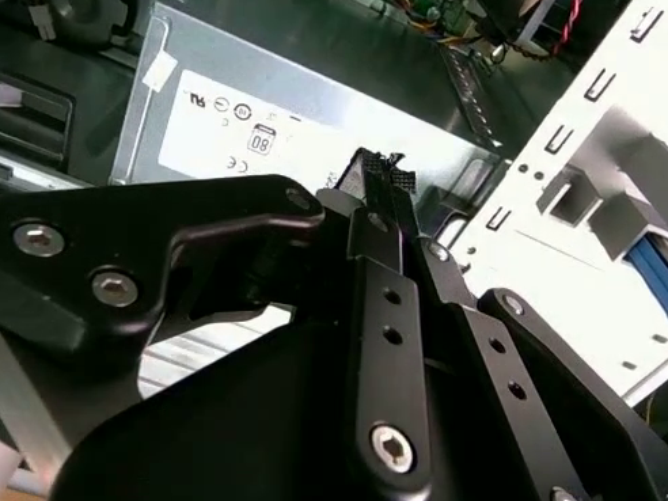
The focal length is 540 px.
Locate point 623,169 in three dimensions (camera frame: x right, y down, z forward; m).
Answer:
(0.205, -0.058, 0.370)

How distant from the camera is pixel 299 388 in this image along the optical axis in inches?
3.05

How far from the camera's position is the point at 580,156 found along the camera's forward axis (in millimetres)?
369

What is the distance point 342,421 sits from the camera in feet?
0.216

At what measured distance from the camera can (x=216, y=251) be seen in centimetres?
9.7

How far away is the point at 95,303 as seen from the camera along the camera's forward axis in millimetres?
69

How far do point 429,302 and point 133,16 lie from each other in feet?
0.979

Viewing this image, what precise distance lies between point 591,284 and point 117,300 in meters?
0.446

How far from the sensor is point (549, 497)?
0.066 m

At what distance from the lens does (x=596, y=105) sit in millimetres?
176

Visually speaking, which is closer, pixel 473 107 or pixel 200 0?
pixel 200 0

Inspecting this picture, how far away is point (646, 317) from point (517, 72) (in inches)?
12.43

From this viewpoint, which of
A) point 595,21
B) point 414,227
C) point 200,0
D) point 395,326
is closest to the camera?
point 395,326

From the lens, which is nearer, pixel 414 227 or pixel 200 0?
pixel 414 227

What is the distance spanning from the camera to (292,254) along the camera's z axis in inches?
4.38

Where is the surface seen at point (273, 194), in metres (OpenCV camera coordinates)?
(-0.012, -0.012, 0.110)

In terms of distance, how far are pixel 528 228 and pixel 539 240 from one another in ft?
0.053

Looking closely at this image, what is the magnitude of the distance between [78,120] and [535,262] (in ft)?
1.130

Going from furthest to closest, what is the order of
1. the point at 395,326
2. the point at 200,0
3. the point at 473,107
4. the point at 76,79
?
the point at 76,79 → the point at 473,107 → the point at 200,0 → the point at 395,326

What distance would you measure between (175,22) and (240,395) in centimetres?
15.3

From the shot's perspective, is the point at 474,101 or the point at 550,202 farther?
the point at 550,202

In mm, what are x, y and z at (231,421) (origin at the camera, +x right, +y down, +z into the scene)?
(-13, 21, 68)

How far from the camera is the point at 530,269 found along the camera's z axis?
43.7cm
